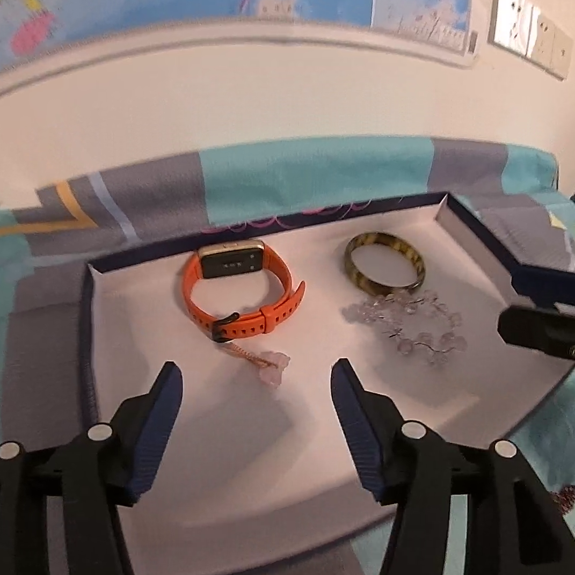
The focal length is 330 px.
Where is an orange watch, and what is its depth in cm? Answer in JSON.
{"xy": [247, 255], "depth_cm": 21.0}
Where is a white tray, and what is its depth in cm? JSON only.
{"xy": [256, 483], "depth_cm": 13.4}
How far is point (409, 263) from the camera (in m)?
0.231
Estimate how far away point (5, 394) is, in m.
0.153
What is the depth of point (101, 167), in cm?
24.4
